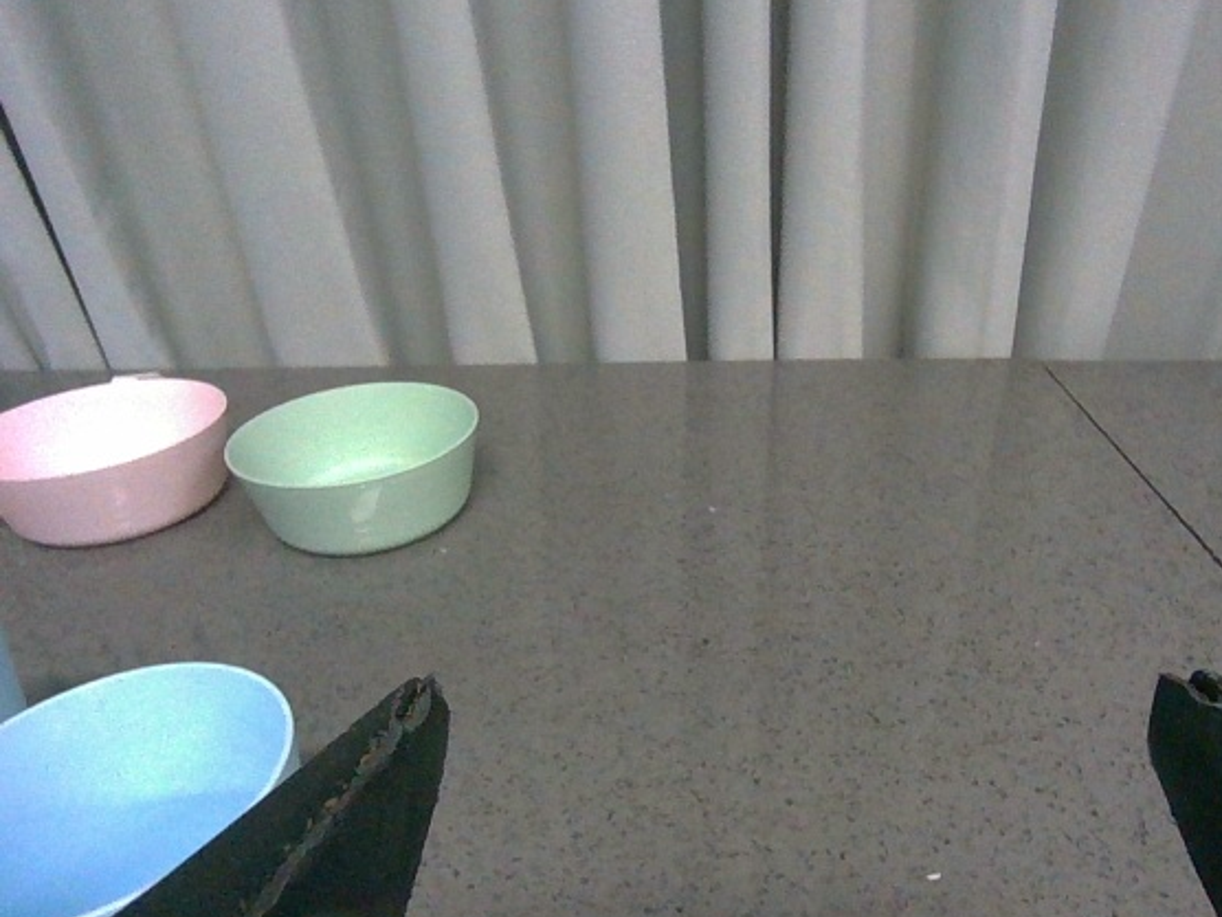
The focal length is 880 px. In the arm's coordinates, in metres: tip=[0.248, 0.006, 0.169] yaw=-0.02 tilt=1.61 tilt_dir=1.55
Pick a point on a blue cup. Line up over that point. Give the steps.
Blue cup: at (121, 788)
Spot straight below the gripper: below the picture
Offset right in the picture ~ -0.163 m
Offset up in the picture ~ 0.084 m
Picture right, in the arm's axes = (cos(yaw), sin(yaw)) = (cos(-0.02), sin(-0.02)) = (1.000, -0.020)
Picture up, in the arm's axes = (-sin(yaw), cos(yaw)) = (0.020, 1.000)
Move = offset right * picture right + offset up * picture up = -0.163 * (1.000, -0.020) + 0.084 * (0.020, 1.000) = (-0.161, 0.087) m
New position = tip + move = (0.248, 0.006) + (-0.161, 0.087) = (0.087, 0.093) m
Length of the move = sqrt((-0.161)**2 + 0.087**2) = 0.183 m
Already lined up (within 0.02 m)? 0.183 >= 0.02, so no
